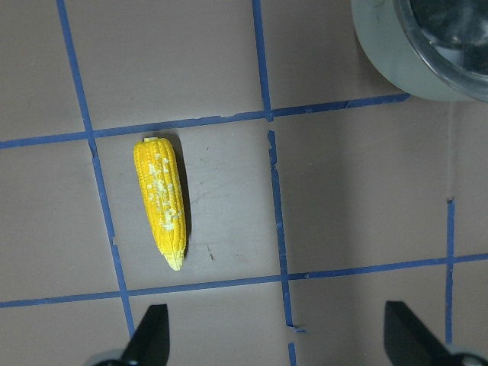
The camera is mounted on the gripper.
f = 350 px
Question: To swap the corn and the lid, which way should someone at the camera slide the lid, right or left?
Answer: Left.

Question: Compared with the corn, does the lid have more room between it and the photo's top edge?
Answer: No.

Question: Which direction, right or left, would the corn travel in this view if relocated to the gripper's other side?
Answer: Right.

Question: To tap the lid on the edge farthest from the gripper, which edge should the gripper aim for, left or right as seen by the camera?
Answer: Right.

